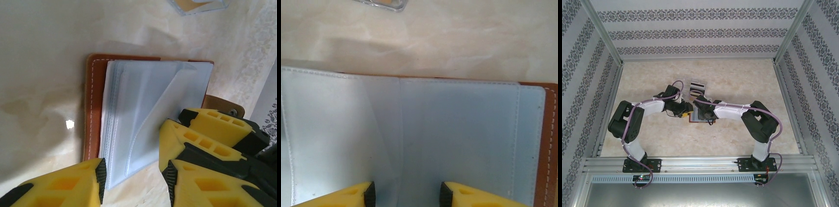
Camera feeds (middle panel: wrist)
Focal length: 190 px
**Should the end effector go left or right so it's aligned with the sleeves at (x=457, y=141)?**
Right

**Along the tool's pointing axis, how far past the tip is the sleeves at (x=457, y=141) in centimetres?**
Approx. 0.6 cm

